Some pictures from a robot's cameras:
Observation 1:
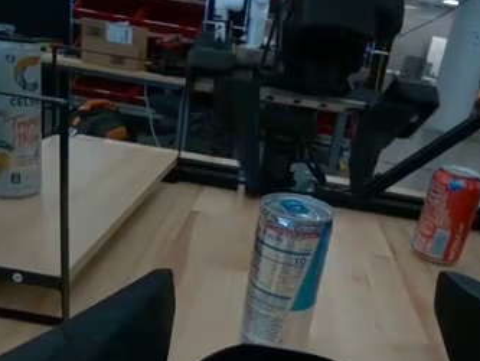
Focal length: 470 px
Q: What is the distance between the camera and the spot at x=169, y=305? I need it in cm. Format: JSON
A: {"estimate_cm": 10}
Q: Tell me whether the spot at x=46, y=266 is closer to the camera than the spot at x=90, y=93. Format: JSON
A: {"estimate": true}
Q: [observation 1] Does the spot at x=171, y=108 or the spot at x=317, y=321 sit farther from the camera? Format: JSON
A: {"estimate": "spot at x=171, y=108"}
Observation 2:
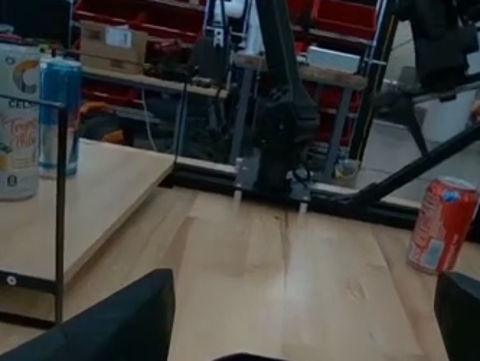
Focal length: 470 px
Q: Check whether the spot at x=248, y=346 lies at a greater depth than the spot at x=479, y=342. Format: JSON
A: {"estimate": true}
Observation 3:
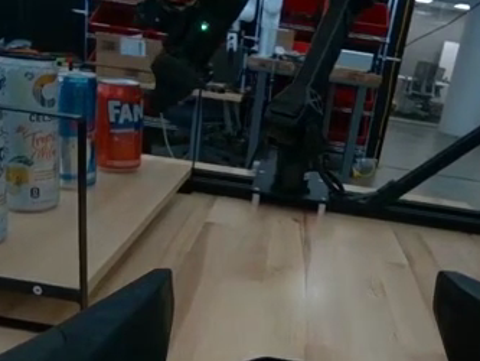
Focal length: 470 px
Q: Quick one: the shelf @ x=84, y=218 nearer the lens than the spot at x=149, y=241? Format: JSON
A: {"estimate": true}
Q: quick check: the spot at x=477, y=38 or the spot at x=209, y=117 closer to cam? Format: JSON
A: {"estimate": "spot at x=209, y=117"}
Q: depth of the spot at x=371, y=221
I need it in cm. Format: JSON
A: {"estimate_cm": 73}
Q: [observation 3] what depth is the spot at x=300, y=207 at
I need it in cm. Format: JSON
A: {"estimate_cm": 75}
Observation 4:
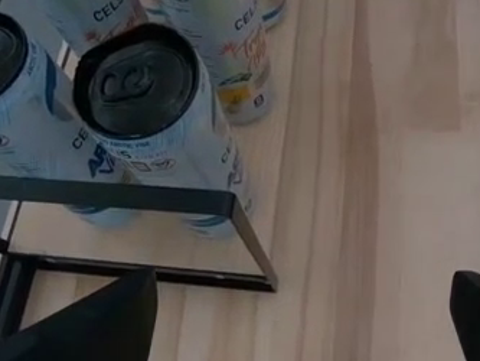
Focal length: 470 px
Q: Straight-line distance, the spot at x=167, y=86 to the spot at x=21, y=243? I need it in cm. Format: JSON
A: {"estimate_cm": 22}
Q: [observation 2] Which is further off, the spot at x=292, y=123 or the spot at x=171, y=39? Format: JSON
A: {"estimate": "spot at x=171, y=39"}
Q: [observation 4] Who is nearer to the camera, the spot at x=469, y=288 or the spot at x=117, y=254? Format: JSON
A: {"estimate": "spot at x=469, y=288"}
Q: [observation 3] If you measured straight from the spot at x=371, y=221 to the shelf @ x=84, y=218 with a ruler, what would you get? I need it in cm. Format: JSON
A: {"estimate_cm": 50}
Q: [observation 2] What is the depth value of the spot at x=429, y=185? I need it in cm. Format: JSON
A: {"estimate_cm": 59}
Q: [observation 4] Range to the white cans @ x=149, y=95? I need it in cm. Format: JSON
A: {"estimate_cm": 19}
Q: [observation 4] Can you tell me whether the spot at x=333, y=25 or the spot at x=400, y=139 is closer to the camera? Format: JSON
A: {"estimate": "spot at x=400, y=139"}
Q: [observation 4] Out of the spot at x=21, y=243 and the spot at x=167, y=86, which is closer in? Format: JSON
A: {"estimate": "spot at x=167, y=86"}
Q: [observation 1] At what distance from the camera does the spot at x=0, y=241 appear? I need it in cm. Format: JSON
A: {"estimate_cm": 40}
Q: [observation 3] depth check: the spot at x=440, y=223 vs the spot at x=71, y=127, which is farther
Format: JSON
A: {"estimate": "spot at x=440, y=223"}
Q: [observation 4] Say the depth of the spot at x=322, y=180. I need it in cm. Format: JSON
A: {"estimate_cm": 38}
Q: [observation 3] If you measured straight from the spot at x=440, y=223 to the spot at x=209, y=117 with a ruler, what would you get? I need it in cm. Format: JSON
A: {"estimate_cm": 279}
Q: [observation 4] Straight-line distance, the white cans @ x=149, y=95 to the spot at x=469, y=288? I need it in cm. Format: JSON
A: {"estimate_cm": 14}
